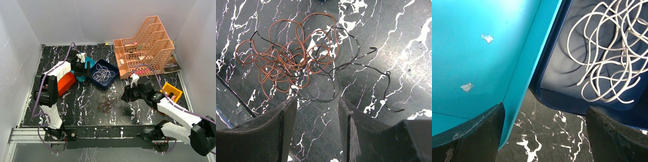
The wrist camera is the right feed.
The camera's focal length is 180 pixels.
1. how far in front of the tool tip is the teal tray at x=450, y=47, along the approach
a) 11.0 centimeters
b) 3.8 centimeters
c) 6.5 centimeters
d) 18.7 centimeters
b
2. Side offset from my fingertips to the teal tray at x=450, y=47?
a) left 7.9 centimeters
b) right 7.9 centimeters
a
